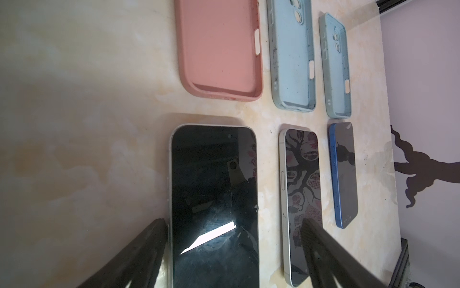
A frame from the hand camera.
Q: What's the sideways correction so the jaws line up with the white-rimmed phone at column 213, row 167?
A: left 1.3 centimetres
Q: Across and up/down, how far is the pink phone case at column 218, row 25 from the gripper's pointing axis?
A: left 1.1 centimetres; up 10.5 centimetres
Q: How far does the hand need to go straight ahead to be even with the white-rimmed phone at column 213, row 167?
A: approximately 3.1 centimetres
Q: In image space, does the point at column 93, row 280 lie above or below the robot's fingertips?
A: below
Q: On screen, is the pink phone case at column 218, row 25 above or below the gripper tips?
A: above
